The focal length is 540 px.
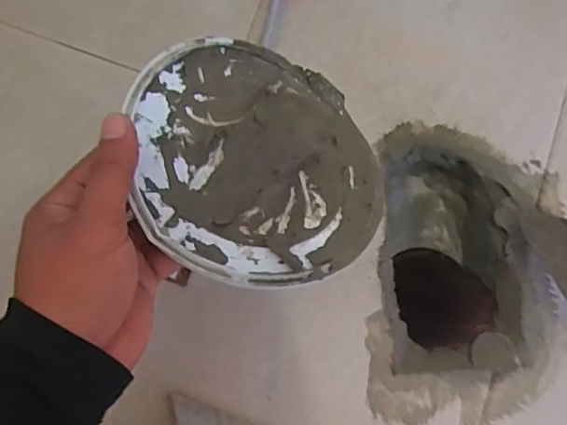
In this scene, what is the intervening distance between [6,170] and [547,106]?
0.483 m

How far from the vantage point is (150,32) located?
48.2 cm

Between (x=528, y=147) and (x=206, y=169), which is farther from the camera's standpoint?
(x=528, y=147)

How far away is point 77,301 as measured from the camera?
0.237 m

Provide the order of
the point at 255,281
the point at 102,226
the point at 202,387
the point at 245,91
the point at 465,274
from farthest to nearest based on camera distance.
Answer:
1. the point at 465,274
2. the point at 202,387
3. the point at 245,91
4. the point at 255,281
5. the point at 102,226

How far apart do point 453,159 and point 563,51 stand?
14.8 cm

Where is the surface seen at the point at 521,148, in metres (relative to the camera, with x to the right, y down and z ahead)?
(0.218, -0.058, 0.492)

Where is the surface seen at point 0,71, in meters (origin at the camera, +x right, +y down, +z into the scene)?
(-0.240, -0.120, 0.458)

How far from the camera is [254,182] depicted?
326 mm

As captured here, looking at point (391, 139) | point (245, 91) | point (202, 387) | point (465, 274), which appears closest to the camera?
point (245, 91)

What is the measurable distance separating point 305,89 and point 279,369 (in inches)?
8.94

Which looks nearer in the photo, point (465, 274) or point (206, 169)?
point (206, 169)

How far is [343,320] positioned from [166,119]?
0.234 meters

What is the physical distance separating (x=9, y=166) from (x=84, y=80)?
9.6cm

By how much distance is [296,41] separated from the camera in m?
0.490

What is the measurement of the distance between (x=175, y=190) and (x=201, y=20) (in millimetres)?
242

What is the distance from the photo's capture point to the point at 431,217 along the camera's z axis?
537 millimetres

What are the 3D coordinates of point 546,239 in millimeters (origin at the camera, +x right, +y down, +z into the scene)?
(216, 22, 443)

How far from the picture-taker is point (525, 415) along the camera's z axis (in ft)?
1.490

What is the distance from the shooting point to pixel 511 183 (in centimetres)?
48.6

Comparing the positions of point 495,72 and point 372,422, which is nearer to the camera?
point 372,422

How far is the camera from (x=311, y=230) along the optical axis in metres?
0.329

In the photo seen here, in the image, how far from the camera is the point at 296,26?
492 millimetres
